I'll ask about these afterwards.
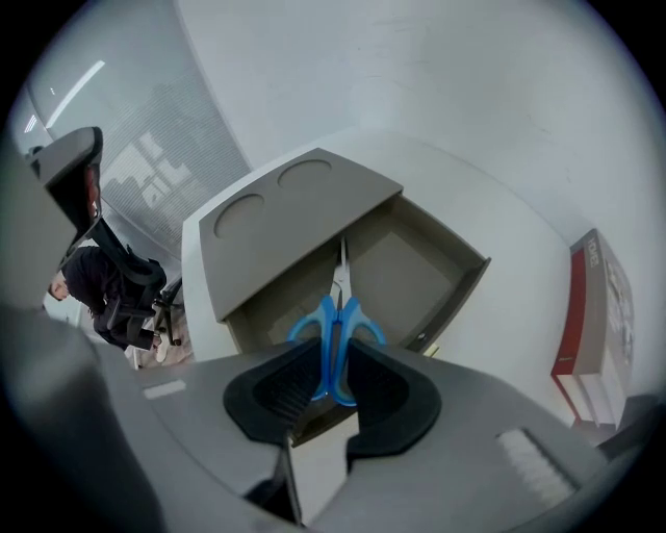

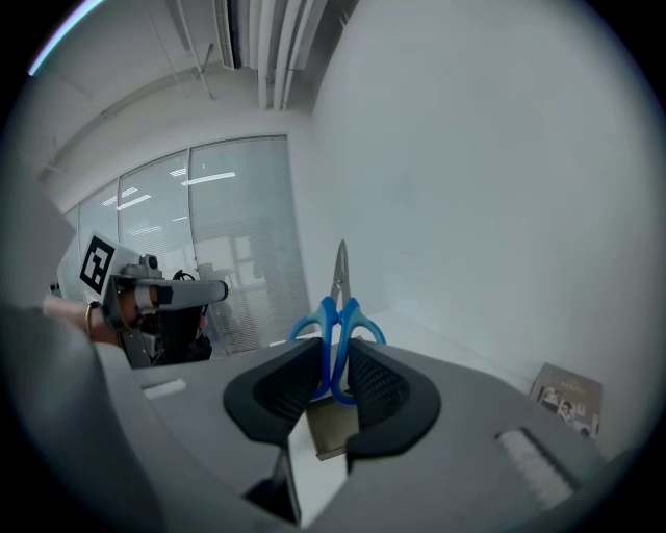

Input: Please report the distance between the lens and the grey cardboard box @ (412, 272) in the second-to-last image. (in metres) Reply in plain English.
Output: Maybe 0.160 m.
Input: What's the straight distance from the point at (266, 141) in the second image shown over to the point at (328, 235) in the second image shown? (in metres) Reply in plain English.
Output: My estimate is 1.211 m.
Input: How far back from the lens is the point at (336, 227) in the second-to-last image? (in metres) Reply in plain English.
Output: Roughly 0.146 m.
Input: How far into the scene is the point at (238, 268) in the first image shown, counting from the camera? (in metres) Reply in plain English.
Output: 0.141 m or so.
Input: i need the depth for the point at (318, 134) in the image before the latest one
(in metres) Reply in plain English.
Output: Depth: 0.606 m.
